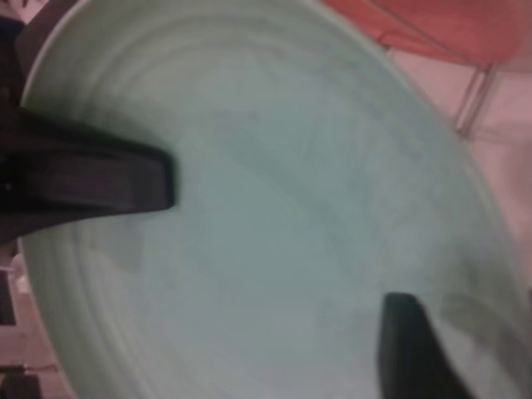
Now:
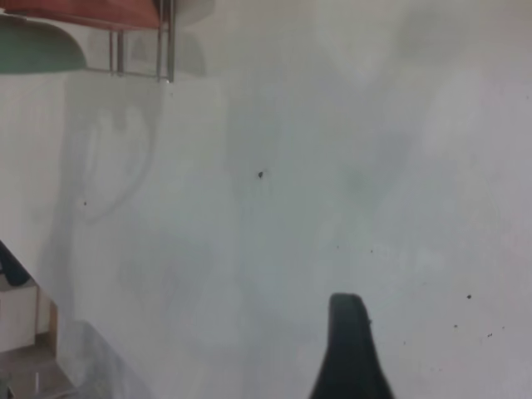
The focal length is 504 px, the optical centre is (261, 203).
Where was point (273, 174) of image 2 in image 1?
out of view
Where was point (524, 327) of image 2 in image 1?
out of view
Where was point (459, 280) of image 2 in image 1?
out of view
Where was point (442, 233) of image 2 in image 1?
out of view
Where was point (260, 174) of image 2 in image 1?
out of view
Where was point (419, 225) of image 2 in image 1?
out of view
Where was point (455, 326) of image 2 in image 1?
out of view
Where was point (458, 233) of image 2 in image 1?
out of view
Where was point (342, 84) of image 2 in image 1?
out of view
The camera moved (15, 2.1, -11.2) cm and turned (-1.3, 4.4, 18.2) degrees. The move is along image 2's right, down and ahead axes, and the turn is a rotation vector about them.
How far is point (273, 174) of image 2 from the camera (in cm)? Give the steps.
In image 1: out of view, so can't triangulate
Depth ~ 32.7 cm
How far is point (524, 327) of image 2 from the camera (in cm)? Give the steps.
In image 1: out of view, so can't triangulate
Depth ~ 22.1 cm
